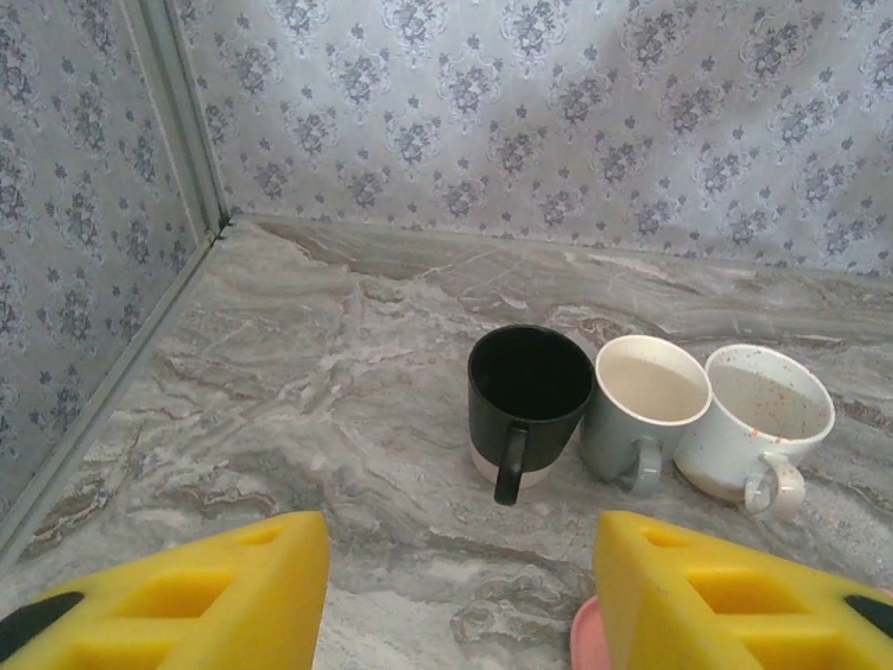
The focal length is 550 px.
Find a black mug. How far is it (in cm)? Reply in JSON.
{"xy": [532, 377], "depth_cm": 41.7}
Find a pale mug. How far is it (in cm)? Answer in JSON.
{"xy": [652, 391], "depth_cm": 40.7}
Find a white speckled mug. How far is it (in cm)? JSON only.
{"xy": [770, 415], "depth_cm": 42.8}
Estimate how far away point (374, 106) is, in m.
0.59
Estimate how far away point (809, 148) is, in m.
0.58
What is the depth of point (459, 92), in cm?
57.4
